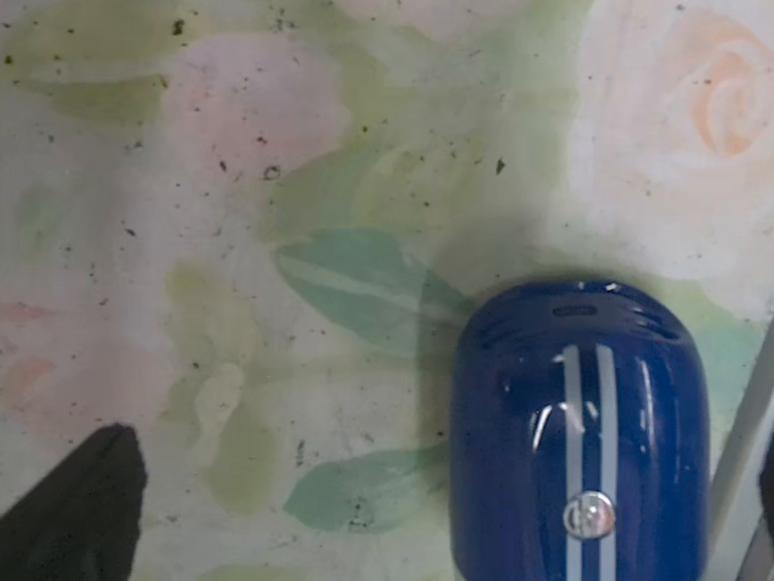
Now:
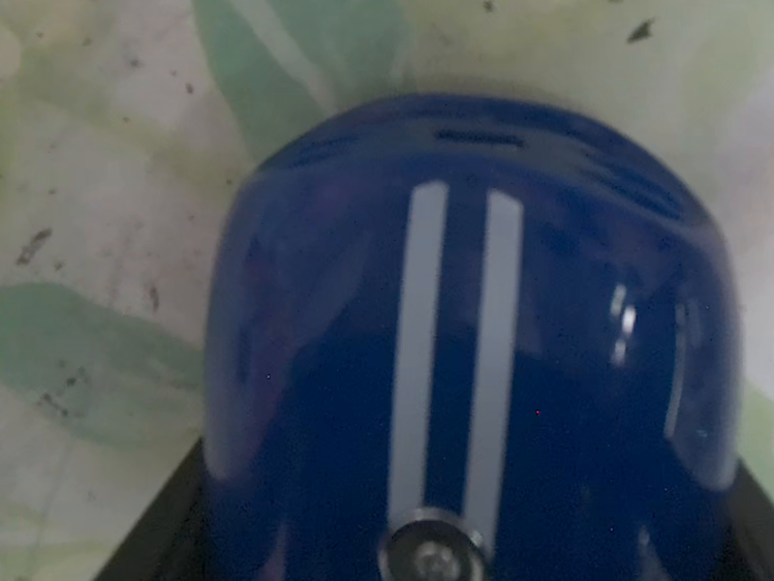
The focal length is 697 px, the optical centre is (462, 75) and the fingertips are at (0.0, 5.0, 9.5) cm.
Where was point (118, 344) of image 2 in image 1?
[368, 472]
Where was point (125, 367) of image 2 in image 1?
[378, 481]
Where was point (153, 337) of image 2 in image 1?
[381, 457]
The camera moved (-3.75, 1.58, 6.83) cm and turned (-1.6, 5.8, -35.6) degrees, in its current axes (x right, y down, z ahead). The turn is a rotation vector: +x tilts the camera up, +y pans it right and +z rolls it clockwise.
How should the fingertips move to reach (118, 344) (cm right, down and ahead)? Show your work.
In image 1: (368, 472)
Lens distortion: small, but non-square pixels can throw off triangulation
Estimated depth ≈ 9.7 cm
Right of the camera ≈ -4.8 cm
Down from the camera ≈ 3.5 cm
Offset = (right, down, depth) - fingertips = (-4.8, 3.5, 9.7) - (0.0, 5.0, 9.5) = (-4.8, -1.5, 0.2) cm
Between the fingers? maybe
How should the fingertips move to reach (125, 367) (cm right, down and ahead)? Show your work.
In image 1: (378, 481)
Lens distortion: small, but non-square pixels can throw off triangulation
Estimated depth ≈ 9.8 cm
Right of the camera ≈ -4.7 cm
Down from the camera ≈ 3.8 cm
Offset = (right, down, depth) - fingertips = (-4.7, 3.8, 9.8) - (0.0, 5.0, 9.5) = (-4.7, -1.2, 0.3) cm
Between the fingers? maybe
